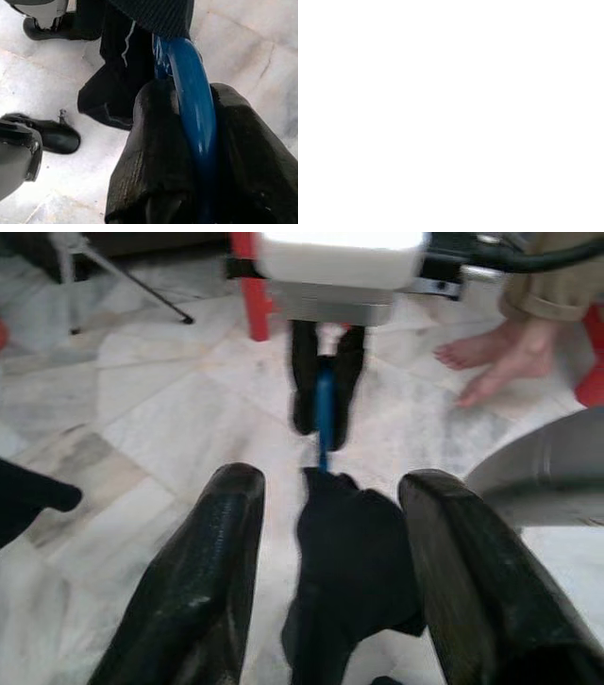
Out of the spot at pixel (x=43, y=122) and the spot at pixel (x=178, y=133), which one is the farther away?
spot at pixel (x=43, y=122)
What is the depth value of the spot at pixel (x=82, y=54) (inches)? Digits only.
28.9
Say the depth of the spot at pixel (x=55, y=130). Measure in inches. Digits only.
27.5
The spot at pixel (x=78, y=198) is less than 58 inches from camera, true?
Yes.
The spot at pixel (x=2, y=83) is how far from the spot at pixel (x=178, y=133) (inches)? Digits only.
29.1
